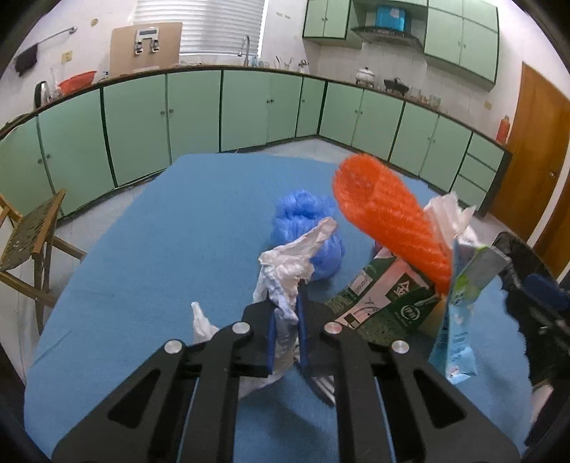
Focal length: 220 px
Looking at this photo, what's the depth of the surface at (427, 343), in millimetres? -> Somewhere near 150 millimetres.
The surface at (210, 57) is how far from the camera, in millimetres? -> 1335 millimetres or so.
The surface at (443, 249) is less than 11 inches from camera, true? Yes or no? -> Yes.
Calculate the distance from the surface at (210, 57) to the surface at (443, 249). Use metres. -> About 2.09 metres.
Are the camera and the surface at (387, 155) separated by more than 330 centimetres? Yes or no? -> No.
